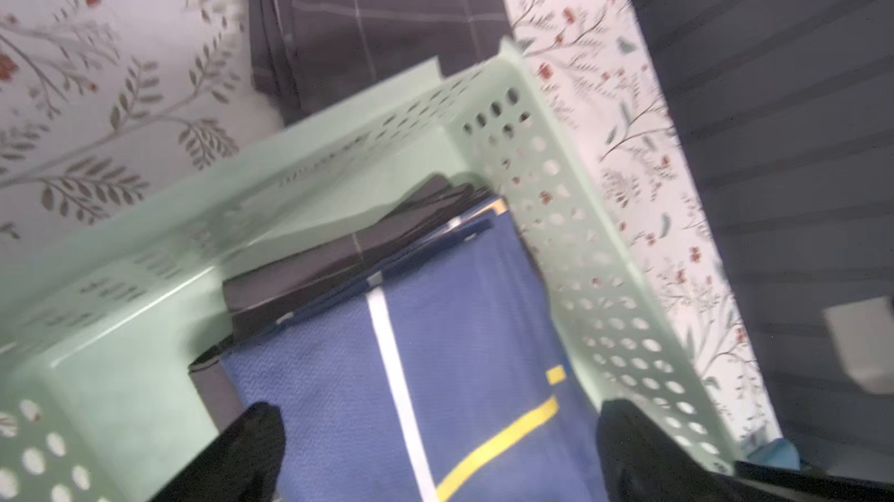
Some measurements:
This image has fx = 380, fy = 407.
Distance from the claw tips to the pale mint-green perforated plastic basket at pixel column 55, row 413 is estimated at 17.0 centimeters.
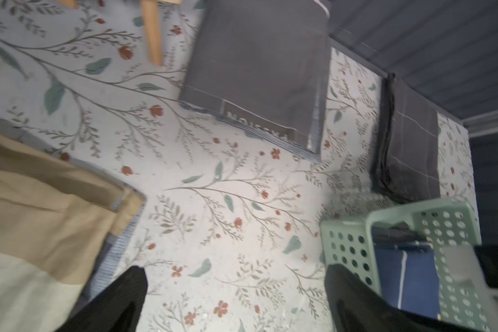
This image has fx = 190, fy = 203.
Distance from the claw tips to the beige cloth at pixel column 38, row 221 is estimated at 17.4 centimeters.
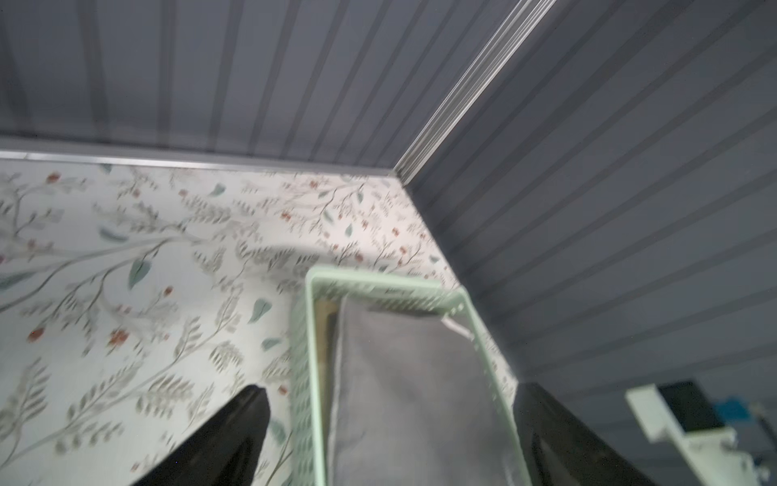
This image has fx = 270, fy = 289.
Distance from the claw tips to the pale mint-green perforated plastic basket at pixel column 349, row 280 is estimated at 22.2 centimeters.
